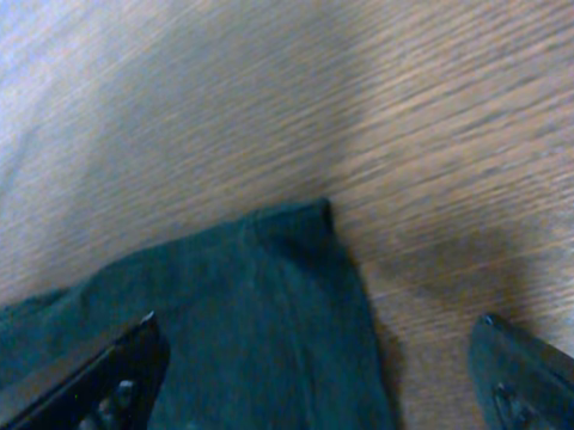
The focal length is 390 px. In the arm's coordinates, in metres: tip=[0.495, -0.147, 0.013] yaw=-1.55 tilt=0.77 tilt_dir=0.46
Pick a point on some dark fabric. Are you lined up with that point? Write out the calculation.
Dark fabric: pixel (249, 287)
Spot straight below the gripper: (338, 350)
Offset right in the image ≈ -0.030 m
Offset up in the image ≈ 0.019 m
Image right, in the arm's axes = (cos(yaw), sin(yaw)) = (cos(-1.55), sin(-1.55)) = (0.021, -1.000)
Image up, in the arm's axes = (-sin(yaw), cos(yaw)) = (1.000, 0.021)
Move = offset right × image right + offset up × image up = -0.030 × (0.021, -1.000) + 0.019 × (1.000, 0.021) = (0.018, 0.030) m
Target = tip + move = (0.495, -0.147) + (0.018, 0.030) = (0.513, -0.117) m
Distance to move = √(0.018² + 0.030²) = 0.035 m
Lined up (within 0.02 m)? 0.035 ≥ 0.02, so no
